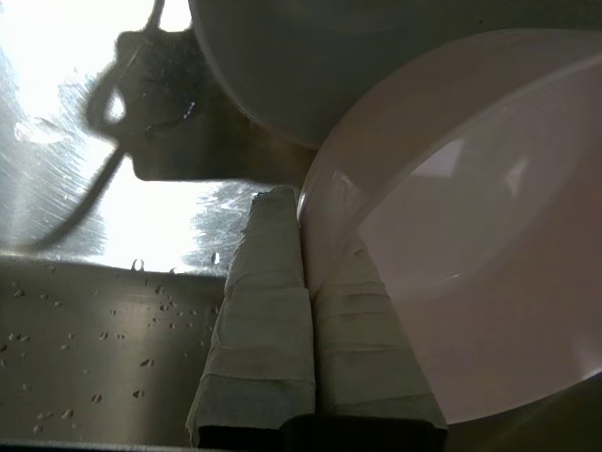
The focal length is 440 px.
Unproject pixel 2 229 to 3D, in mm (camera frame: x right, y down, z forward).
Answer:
(-117, 1, 160)

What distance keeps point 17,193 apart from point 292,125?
105 millimetres

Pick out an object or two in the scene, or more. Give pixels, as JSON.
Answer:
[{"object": "pale pink bowl", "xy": [500, 221]}, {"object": "sink wall", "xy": [22, 338]}]

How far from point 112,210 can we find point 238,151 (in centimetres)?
5.5

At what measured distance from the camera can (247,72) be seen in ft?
0.494

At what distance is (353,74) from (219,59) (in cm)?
4.7

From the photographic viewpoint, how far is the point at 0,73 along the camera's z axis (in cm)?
13.2

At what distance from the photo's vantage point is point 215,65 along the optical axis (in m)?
0.148

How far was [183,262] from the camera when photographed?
18.6 cm

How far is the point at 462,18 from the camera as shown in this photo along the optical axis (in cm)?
15.6

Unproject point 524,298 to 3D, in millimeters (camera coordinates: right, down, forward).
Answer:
(82, 27, 172)

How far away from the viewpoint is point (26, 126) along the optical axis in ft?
0.467

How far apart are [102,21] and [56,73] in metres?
0.023

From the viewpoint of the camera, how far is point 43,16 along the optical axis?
0.126 meters

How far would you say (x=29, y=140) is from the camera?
145mm
